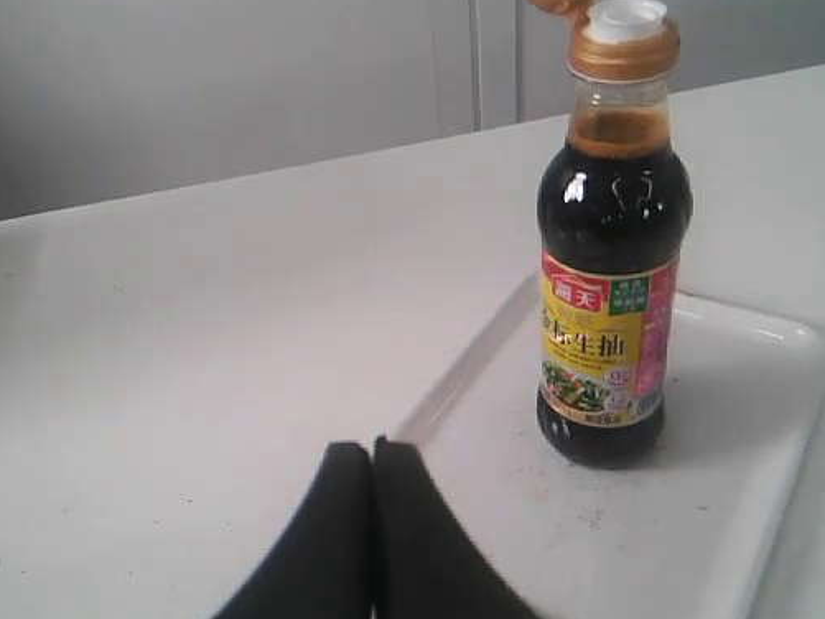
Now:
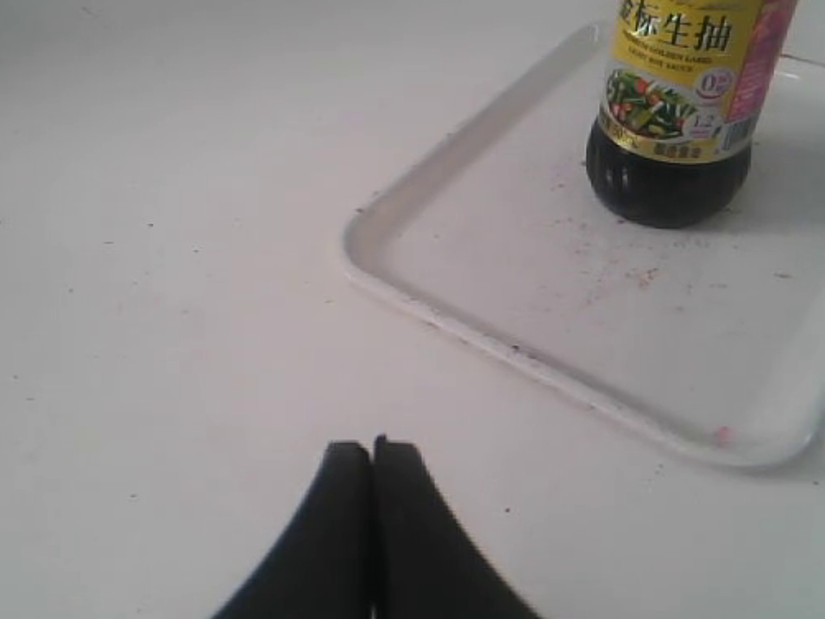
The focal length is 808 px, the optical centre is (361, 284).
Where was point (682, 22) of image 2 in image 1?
[587, 338]
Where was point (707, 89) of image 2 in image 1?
[615, 379]
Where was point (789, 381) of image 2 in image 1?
[713, 608]
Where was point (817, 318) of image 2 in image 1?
[732, 546]
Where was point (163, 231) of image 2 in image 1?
[203, 505]
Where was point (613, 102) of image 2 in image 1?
[549, 382]
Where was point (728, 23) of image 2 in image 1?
[620, 339]
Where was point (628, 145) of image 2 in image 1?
[565, 413]
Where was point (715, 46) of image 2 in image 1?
[614, 353]
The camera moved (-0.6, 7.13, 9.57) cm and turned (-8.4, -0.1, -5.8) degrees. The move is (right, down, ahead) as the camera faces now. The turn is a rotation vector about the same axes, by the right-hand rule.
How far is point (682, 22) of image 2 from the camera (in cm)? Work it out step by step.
Match in image 1: (587, 338)
Lens distortion: small
Without the rotation = (587, 338) rotated by (8.4, 0.1, 5.8) degrees = (588, 242)
Disparity in y = 242 - 22 = 220 px
Pixels from centre = 242 - 284 = -42 px
Depth = (focal length * move down - pixels from centre * move ahead) / disparity = (808 * 7.13 - (-42) * 9.57) / 220 = (5761.04 - (-401.94)) / 220 = 6162.98 / 220 = 28.0 cm
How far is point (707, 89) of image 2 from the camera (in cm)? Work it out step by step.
Match in image 1: (615, 379)
Lens distortion: small
Without the rotation = (615, 379) rotated by (8.4, 0.1, 5.8) degrees = (609, 285)
Disparity in y = 285 - 89 = 196 px
Pixels from centre = 285 - 284 = 1 px
Depth = (focal length * move down - pixels from centre * move ahead) / disparity = (808 * 7.13 - 1 * 9.57) / 196 = (5761.04 - 9.57) / 196 = 5751.47 / 196 = 29.3 cm
